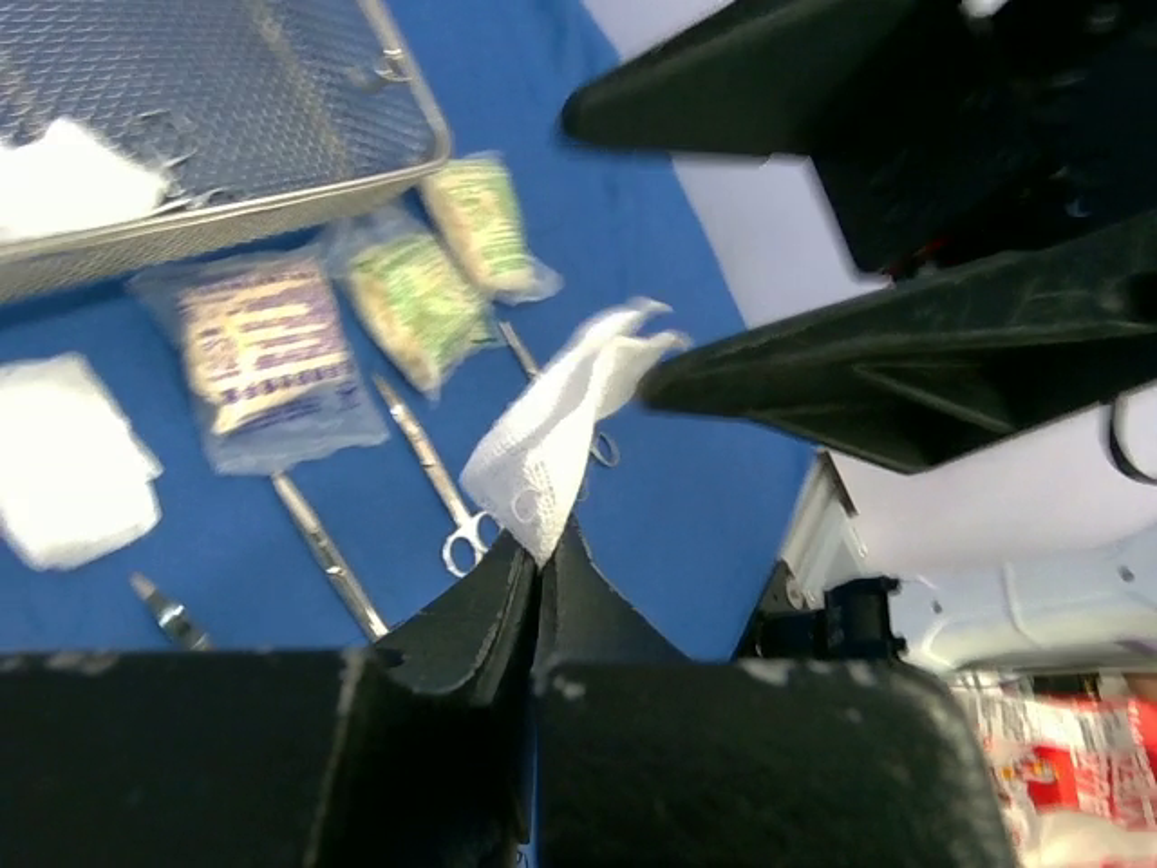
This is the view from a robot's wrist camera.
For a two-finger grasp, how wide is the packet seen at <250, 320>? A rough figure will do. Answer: 8 cm
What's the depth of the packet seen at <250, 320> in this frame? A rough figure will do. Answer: 34 cm
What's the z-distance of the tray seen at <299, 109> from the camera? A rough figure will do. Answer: 42 cm
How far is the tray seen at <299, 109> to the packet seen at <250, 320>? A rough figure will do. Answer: 17 cm
